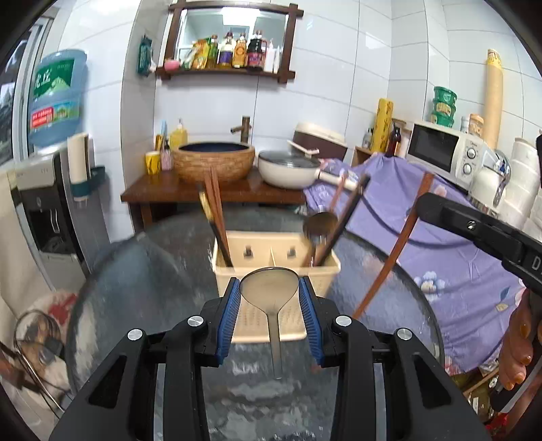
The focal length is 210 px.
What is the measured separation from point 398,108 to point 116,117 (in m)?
1.561

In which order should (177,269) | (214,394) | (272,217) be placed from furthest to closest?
(272,217) > (177,269) > (214,394)

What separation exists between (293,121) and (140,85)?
2.902 feet

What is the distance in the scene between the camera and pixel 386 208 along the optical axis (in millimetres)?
804

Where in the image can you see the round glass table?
(142, 271)

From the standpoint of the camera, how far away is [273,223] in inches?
24.74

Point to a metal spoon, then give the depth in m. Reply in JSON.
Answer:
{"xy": [270, 292], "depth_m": 0.126}

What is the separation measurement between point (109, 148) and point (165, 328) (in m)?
0.804

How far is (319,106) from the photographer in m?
1.088

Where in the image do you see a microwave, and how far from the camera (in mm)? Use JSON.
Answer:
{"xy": [440, 149], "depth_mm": 692}

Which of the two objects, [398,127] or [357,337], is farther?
[398,127]

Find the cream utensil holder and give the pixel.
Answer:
[315, 287]

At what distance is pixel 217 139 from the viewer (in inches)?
43.17

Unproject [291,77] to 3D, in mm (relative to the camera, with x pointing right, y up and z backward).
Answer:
(114, 842, -938)

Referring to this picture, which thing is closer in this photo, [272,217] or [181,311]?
[181,311]

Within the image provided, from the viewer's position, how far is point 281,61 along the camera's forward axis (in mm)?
884

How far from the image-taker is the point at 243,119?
3.242ft

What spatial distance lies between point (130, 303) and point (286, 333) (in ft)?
0.939

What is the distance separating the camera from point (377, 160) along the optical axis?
1.022m

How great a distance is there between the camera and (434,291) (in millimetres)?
541

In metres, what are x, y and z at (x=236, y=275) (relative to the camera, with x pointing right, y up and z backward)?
(-0.034, -0.048, -0.205)
